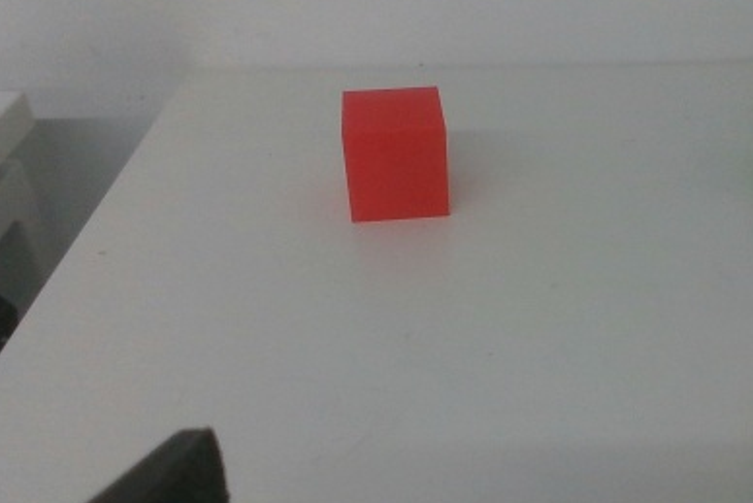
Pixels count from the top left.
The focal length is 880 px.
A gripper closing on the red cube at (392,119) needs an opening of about 5.0 cm.
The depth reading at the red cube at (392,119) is 44.0 cm.
